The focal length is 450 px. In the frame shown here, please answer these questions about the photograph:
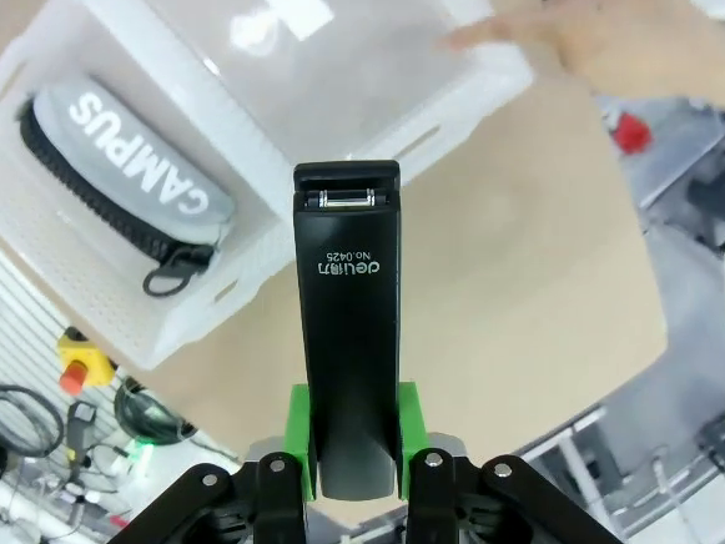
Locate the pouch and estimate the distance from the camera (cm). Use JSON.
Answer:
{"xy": [126, 182], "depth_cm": 32.3}

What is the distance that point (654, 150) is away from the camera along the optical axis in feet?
4.105

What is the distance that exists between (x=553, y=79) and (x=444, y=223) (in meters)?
0.178

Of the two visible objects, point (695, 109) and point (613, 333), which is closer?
point (613, 333)

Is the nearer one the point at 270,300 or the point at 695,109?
the point at 270,300

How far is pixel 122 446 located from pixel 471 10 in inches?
31.26

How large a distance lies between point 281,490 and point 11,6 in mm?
467

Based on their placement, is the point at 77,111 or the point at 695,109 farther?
the point at 695,109

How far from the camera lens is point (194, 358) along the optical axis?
19.16 inches

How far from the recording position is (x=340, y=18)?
0.332 meters

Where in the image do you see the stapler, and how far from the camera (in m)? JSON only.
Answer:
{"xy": [350, 315], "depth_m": 0.112}

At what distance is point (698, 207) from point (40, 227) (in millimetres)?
1764

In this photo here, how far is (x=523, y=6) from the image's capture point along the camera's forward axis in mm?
325

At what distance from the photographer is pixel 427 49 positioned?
350 millimetres

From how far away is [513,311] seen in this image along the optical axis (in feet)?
1.625

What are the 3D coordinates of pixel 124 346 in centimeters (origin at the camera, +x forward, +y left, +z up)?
(38.4, 22.5, -6.9)

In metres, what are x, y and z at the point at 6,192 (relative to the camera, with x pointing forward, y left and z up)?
(0.332, 0.338, 0.079)

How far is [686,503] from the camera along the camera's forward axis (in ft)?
6.492

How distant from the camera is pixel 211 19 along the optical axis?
12.62 inches
